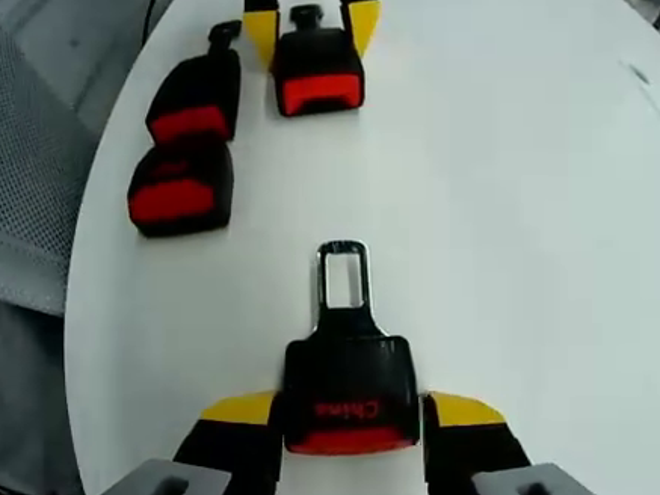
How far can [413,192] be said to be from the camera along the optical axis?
174 millimetres

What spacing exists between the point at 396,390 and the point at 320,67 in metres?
0.170

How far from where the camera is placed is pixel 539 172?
0.597 feet

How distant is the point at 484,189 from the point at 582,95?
200 millimetres

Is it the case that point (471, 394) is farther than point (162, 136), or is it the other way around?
point (162, 136)

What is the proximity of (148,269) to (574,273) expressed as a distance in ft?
0.827

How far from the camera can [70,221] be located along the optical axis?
0.179m

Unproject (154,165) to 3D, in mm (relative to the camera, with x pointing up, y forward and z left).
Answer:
(41, 142, 89)

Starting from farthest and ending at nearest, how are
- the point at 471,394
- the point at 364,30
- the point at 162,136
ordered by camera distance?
the point at 364,30 > the point at 162,136 > the point at 471,394

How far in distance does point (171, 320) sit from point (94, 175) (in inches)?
5.08

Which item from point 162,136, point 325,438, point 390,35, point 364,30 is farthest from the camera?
point 390,35

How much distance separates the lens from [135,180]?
0.139m

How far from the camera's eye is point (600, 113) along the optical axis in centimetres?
21.2

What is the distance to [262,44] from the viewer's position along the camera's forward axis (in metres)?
0.181

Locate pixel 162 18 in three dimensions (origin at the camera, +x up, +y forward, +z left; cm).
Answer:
(26.1, 26.2, 19.6)

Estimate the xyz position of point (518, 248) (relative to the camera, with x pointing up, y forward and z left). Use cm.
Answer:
(-0.1, 16.3, -10.9)

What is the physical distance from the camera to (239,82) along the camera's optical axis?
18.7 centimetres

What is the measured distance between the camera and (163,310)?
0.151 m

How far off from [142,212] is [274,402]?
0.363 ft

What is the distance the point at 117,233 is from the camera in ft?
0.545

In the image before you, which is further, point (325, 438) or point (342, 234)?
point (342, 234)

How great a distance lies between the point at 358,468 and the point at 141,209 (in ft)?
0.538

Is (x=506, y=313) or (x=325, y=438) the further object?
(x=506, y=313)
